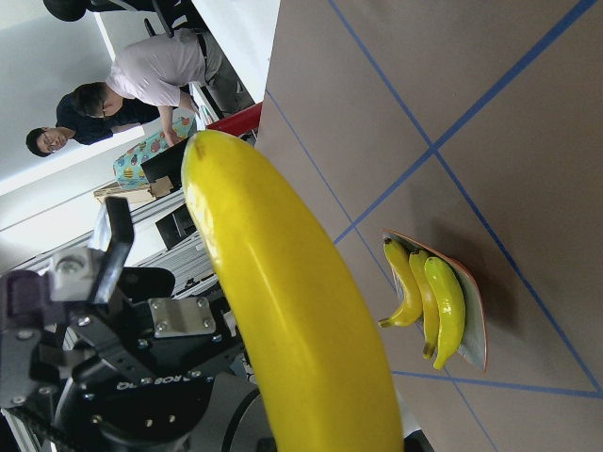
I need to know: is the spot at pixel [171, 418] over 4 in from the camera? (Y/N) Answer: Y
distance camera the spot at pixel [346, 162]
Use inches. Answer: around 35.0 in
Guess how far the spot at pixel [368, 24] is from the lens. Use inches. Answer: around 24.4 in
From the camera, how far is the spot at pixel [96, 310] in inches? Answer: around 6.7 in
what is distance of the spot at pixel [369, 361] to the camera
Use inches. Answer: around 5.5 in
distance from camera to the spot at pixel [317, 371] in inches? Answer: around 5.1 in
Can you tell how far the spot at pixel [244, 51] is from the camera in inches? Answer: around 52.7 in
Please determine how far apart the spot at pixel [368, 24] and the spot at pixel [346, 162] are. Use inches. Answer: around 12.3 in
